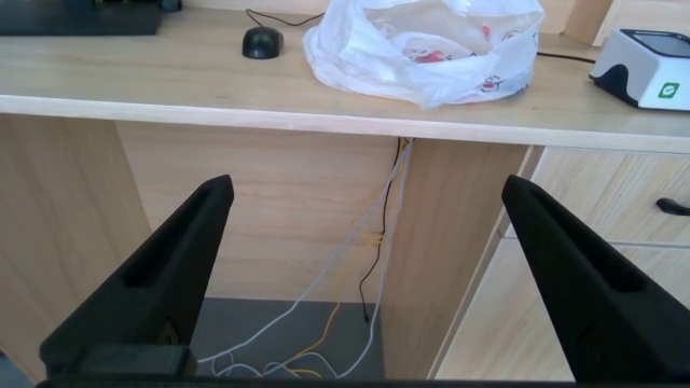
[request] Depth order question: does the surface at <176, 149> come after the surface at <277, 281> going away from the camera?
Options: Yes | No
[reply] No
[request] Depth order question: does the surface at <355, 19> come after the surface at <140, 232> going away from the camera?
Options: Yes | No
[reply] No
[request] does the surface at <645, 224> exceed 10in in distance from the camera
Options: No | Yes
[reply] Yes
